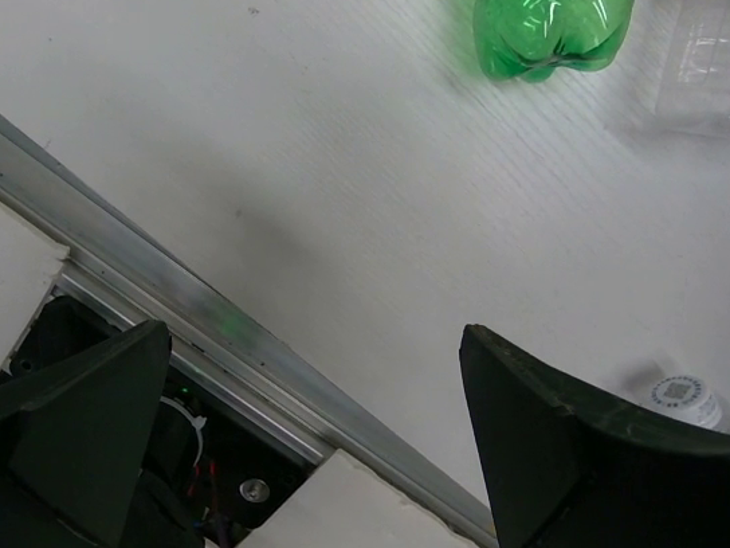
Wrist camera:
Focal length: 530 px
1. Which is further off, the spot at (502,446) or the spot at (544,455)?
The spot at (502,446)
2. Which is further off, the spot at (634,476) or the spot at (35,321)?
The spot at (35,321)
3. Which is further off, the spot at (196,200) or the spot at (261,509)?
The spot at (261,509)
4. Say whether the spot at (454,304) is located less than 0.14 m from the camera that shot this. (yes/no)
No
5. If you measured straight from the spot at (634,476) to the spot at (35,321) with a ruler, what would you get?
Approximately 0.344 m
